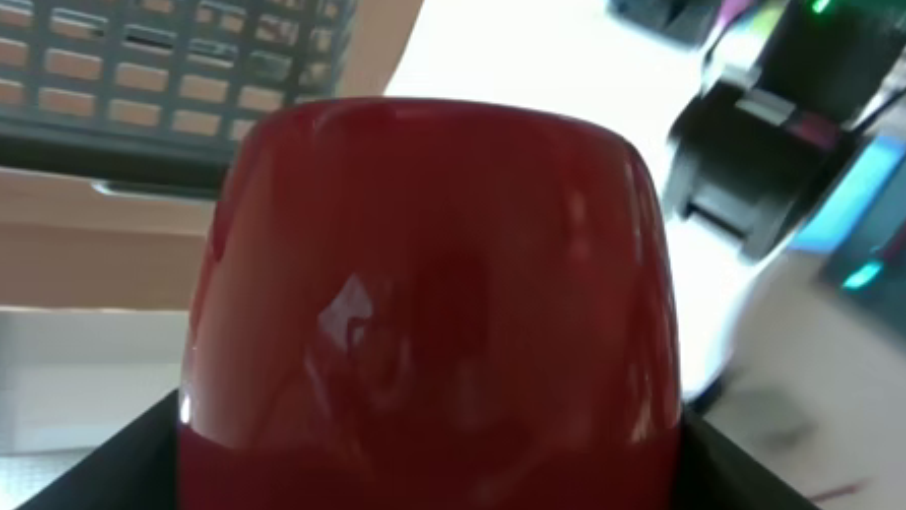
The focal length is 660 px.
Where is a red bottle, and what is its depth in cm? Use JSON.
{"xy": [431, 397], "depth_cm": 6.8}
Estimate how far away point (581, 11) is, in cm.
247.9
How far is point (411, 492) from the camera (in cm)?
6.7
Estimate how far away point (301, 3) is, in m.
0.404
